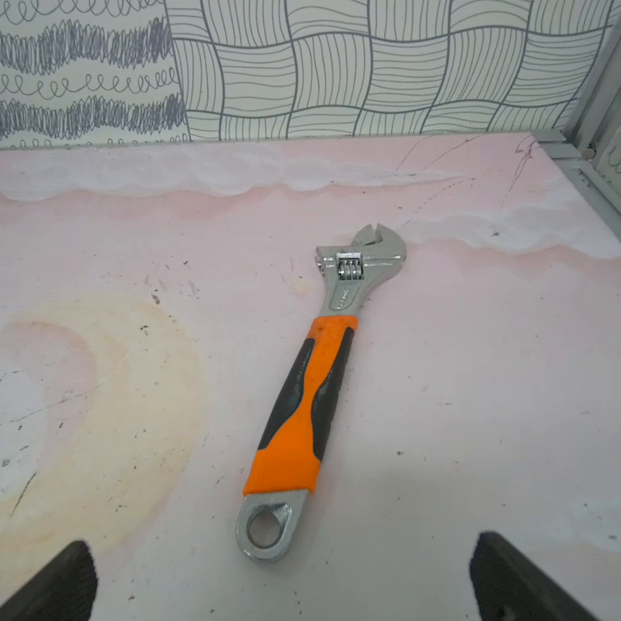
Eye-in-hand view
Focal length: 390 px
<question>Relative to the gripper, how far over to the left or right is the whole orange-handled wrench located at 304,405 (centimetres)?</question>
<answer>Right by 1.1 cm</answer>
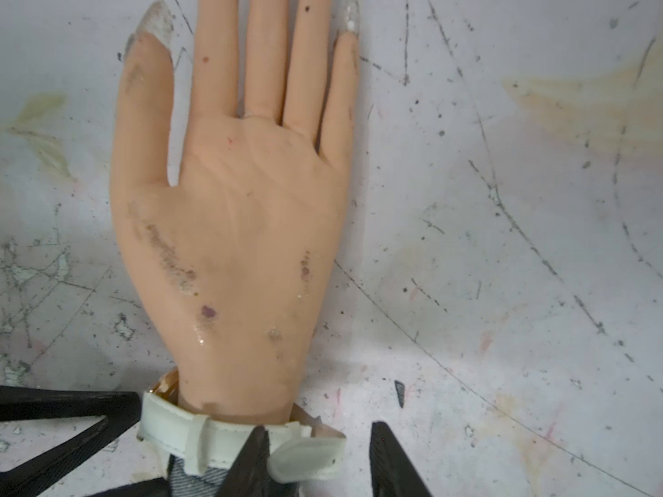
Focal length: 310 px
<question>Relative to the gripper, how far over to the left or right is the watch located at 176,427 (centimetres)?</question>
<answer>Left by 5.1 cm</answer>
